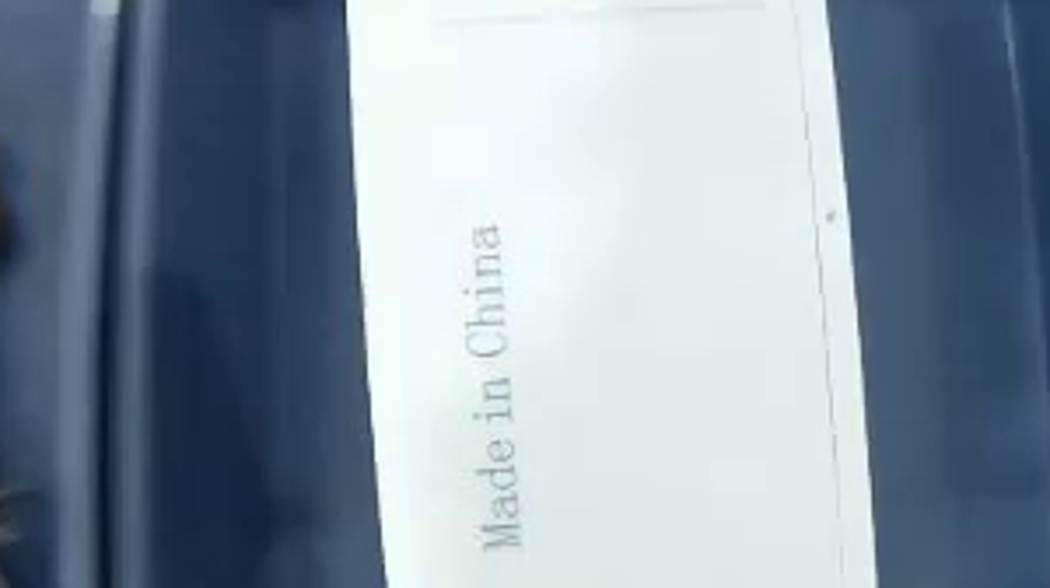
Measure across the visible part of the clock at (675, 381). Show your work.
Real span ≈ 4.7 cm
Endpoints: (374, 404), (859, 368)
Span in pixels = sqrt((859 - 374)^2 + (404 - 368)^2) = 486 px
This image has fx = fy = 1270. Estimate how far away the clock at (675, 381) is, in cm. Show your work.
Distance from the camera = focal length * real span / span in pixels = 1270 * 4.7 / 486 = 12.3 cm
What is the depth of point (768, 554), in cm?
12.2
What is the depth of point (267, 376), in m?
0.28
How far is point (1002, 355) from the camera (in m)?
0.30
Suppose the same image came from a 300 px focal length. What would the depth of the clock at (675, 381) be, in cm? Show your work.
Distance from the camera = focal length * real span / span in pixels = 300 * 4.7 / 486 = 2.9 cm
